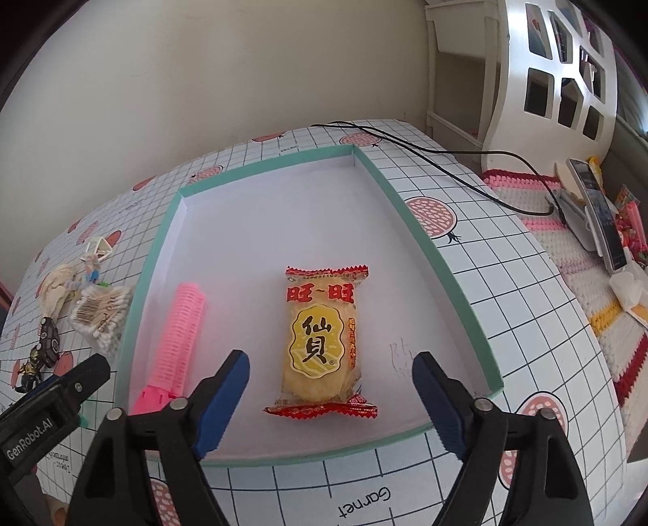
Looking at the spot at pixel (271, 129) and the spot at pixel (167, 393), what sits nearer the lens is the spot at pixel (167, 393).
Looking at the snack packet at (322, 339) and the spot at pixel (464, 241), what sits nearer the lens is the snack packet at (322, 339).
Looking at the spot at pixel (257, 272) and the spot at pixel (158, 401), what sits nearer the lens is the spot at pixel (158, 401).
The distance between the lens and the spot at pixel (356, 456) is 102 mm.
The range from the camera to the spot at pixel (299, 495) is 90 mm.
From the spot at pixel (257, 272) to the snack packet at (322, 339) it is 90 mm.
